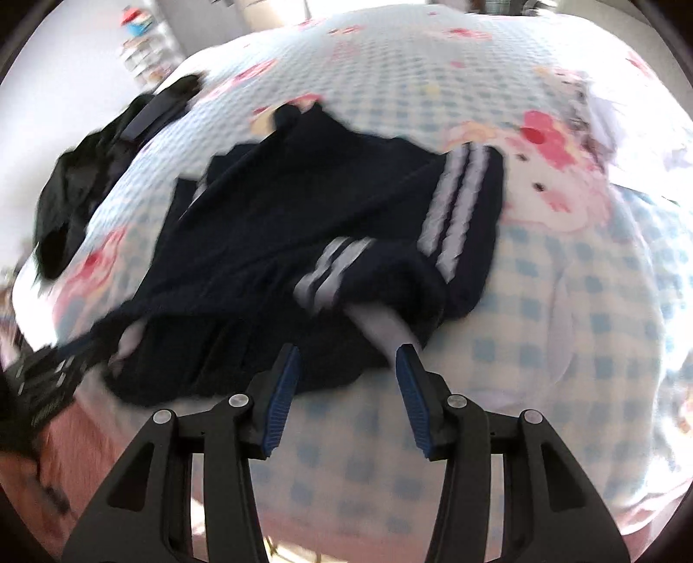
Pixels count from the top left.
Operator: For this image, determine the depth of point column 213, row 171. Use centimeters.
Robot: 23.5
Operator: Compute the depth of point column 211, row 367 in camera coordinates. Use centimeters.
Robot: 14.5
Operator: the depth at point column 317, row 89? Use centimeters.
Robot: 31.5
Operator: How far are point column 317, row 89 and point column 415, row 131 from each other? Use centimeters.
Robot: 19.8
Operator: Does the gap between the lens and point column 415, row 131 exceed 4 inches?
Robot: Yes
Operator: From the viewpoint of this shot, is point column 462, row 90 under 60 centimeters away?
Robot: Yes
